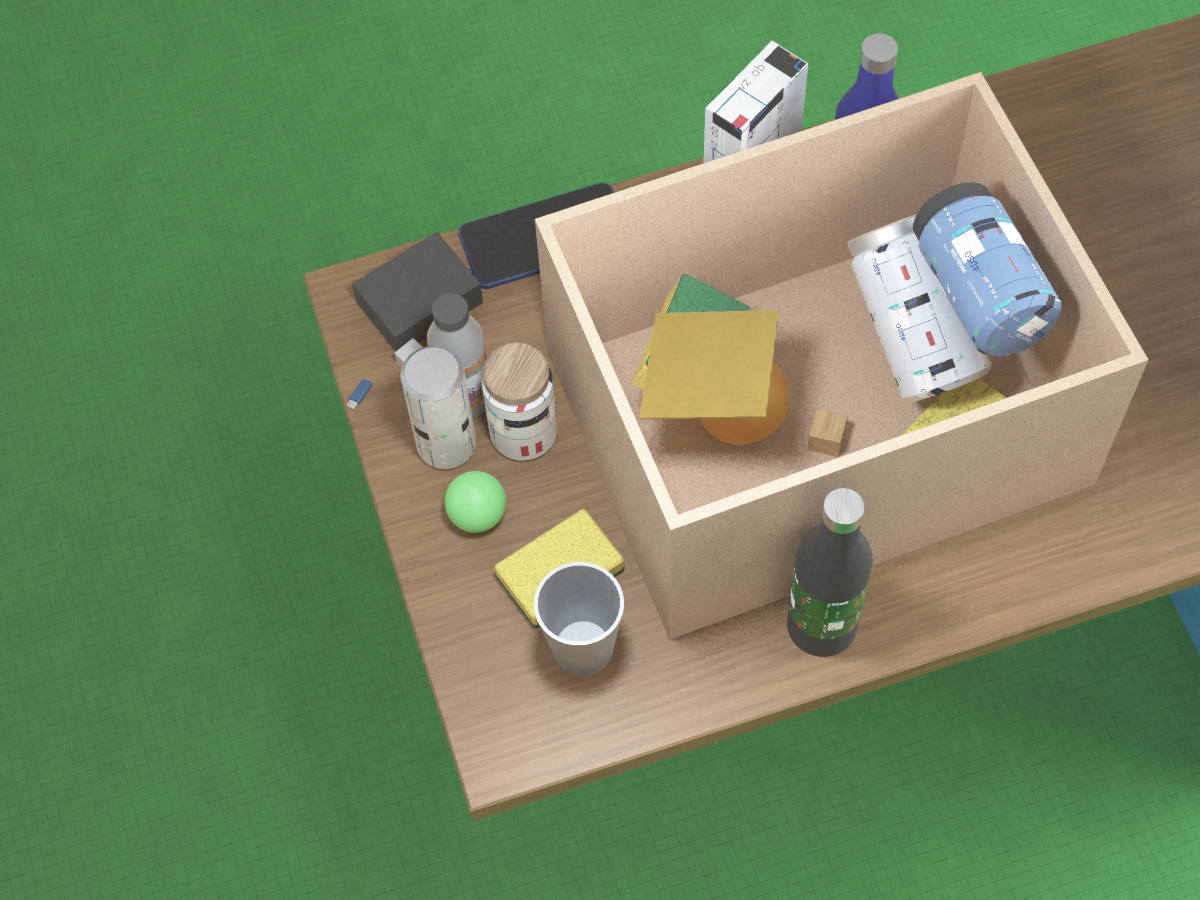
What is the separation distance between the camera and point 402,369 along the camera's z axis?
1701 millimetres

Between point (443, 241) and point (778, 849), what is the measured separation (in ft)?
3.311

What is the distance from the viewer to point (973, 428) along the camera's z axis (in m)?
1.575

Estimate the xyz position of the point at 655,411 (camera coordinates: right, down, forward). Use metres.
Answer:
(0.045, -0.031, 1.657)

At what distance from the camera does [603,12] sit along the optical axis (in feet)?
10.244

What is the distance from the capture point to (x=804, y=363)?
6.039 ft

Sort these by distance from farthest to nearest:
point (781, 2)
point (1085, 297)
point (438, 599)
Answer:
point (781, 2) → point (438, 599) → point (1085, 297)

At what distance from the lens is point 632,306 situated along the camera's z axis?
1.819 m

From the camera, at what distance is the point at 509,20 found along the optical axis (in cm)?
312.0

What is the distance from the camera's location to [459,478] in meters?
1.748

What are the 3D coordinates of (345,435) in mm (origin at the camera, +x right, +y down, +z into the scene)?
(-350, -20, 2798)

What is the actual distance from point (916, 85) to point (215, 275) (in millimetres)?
1073

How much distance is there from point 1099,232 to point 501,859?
111.1 centimetres

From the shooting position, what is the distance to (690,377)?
65.61 inches

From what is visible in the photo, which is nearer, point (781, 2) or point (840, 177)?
point (840, 177)

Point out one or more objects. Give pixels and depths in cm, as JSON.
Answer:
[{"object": "box", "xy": [414, 290], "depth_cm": 184.9}, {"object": "plug", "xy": [359, 393], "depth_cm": 183.6}]

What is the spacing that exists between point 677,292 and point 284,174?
4.611ft

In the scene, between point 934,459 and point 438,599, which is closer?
point 934,459
